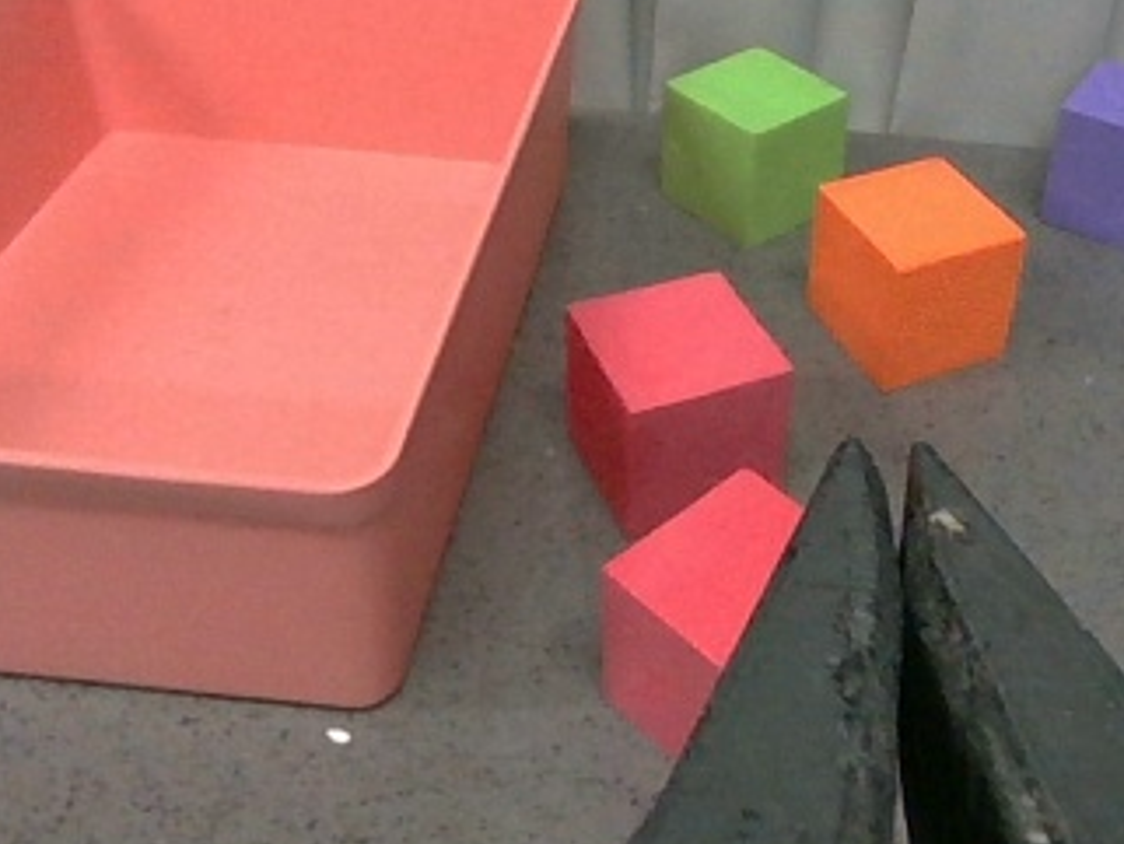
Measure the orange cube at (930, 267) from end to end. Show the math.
Actual span: about 9.2 cm
Endpoints: (809, 298), (1023, 244)
Span in the image = sqrt((1023 - 809)^2 + (298 - 244)^2) = 221 px
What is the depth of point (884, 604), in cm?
8.1
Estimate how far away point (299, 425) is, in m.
0.510
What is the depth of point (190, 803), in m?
0.382
